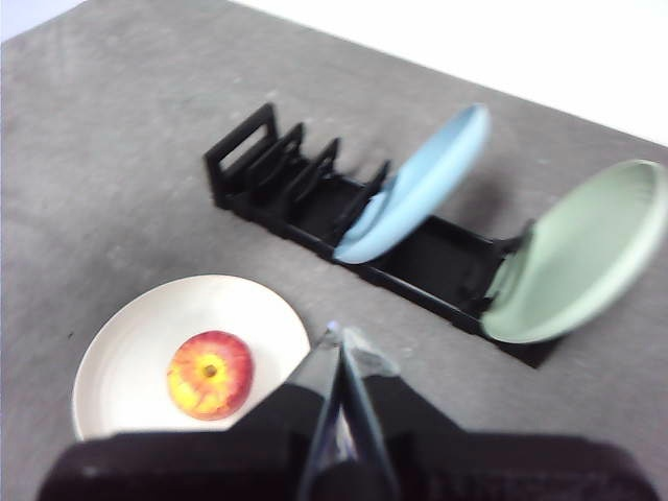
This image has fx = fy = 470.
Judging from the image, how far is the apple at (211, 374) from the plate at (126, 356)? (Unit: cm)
roughly 10.6 centimetres

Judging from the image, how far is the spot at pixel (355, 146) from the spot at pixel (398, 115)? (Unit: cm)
roughly 9.8 centimetres

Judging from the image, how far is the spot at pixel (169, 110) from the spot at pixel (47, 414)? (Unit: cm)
roughly 43.0 centimetres

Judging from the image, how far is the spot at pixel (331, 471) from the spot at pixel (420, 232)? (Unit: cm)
roughly 47.6 centimetres

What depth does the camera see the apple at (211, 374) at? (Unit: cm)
roughly 37.7 centimetres

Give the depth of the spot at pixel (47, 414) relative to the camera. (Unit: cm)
roughly 40.8 centimetres

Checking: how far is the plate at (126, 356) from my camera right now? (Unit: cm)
roughly 43.1 centimetres

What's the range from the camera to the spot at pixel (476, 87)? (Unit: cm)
roughly 74.5 centimetres

